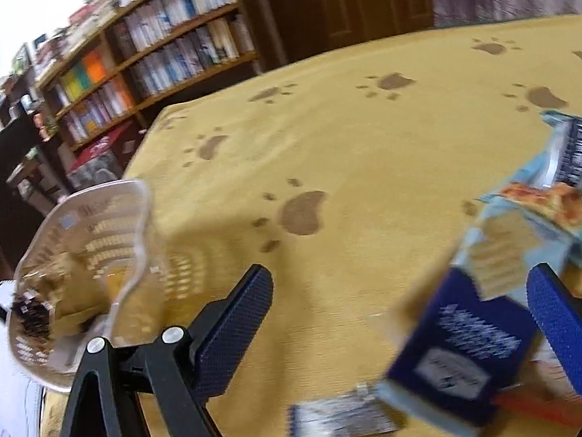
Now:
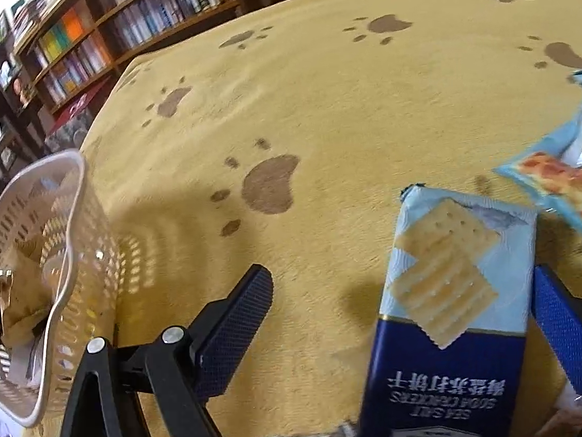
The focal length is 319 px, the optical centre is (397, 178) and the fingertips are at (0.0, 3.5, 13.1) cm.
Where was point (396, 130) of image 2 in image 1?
[403, 169]
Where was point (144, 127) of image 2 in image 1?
[185, 167]
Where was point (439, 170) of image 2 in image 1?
[437, 198]
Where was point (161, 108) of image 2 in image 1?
[201, 151]
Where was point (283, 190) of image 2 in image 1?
[314, 217]
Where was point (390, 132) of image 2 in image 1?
[398, 171]
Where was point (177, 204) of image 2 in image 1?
[223, 229]
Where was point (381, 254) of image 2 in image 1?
[395, 260]
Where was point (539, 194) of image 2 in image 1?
[514, 212]
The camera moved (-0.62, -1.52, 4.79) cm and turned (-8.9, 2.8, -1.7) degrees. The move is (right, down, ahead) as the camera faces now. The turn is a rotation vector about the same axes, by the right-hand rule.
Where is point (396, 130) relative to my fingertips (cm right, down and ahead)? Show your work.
Same point in image 1: (403, 169)
Lens distortion: too large to triangulate
Depth ≈ 18.9 cm
Right of the camera = (x - centre x) × depth / focal length = (396 - 397) × 18.9 / 319 = -0.1 cm
Down from the camera = (y - centre y) × depth / focal length = (130 - 178) × 18.9 / 319 = -2.8 cm
From the fingertips = (right, down, depth) - fingertips = (-0.1, -2.8, 18.9) - (0.0, 3.5, 13.1) = (-0.1, -6.3, 5.8) cm
Between the fingers? no
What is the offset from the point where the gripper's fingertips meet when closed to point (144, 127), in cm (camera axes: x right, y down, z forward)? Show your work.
Same point in image 1: (185, 167)
Lens distortion: too large to triangulate
Depth ≈ 22.2 cm
Right of the camera ≈ -23.4 cm
Down from the camera ≈ -4.7 cm
From the fingertips = (right, down, depth) - fingertips = (-23.4, -4.7, 22.2) - (0.0, 3.5, 13.1) = (-23.4, -8.2, 9.1) cm
Between the fingers? no
